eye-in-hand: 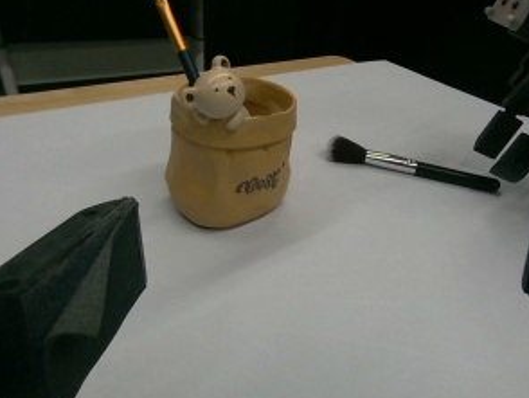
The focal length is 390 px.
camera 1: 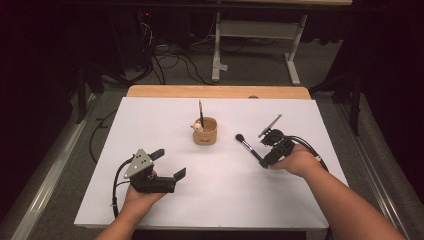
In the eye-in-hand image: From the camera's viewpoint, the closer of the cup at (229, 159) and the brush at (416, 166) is the cup.
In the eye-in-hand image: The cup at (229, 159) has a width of 7.4cm.
